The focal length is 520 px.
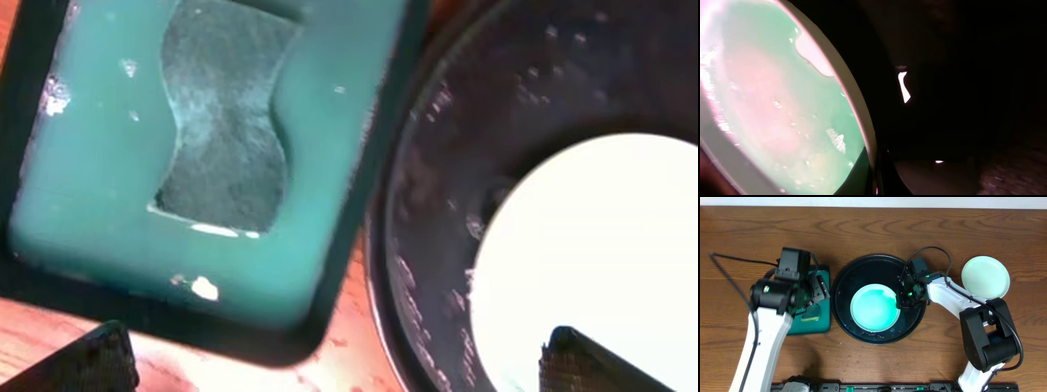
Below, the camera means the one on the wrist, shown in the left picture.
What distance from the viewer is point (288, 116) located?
0.954ft

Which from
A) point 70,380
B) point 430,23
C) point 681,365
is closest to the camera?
point 70,380

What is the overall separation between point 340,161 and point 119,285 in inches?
5.56

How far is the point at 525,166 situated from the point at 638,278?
104 mm

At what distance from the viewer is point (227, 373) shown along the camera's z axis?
31.3 centimetres

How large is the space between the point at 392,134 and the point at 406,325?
0.114m

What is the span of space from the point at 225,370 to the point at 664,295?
10.84 inches

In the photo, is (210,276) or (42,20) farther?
(210,276)

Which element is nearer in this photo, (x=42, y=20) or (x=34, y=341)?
(x=42, y=20)

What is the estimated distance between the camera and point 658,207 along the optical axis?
32.6 cm

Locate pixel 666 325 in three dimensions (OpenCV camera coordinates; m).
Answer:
(0.200, 0.081, 0.337)

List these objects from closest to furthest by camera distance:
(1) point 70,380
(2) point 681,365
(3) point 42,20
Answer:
(1) point 70,380
(3) point 42,20
(2) point 681,365

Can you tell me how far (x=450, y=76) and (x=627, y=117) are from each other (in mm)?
116

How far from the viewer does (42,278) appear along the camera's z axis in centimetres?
27.5

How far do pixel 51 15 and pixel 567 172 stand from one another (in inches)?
11.78

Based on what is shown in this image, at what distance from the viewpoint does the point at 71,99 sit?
0.902 feet

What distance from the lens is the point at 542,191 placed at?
316 mm

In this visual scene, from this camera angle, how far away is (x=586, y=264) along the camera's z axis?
0.326m

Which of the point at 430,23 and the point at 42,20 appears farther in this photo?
the point at 430,23

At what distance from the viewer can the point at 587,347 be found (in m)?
0.084

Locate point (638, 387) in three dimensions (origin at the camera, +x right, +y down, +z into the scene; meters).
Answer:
(0.039, 0.026, 0.072)

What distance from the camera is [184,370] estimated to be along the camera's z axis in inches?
12.16

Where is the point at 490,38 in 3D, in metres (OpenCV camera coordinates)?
(0.080, -0.090, 0.295)
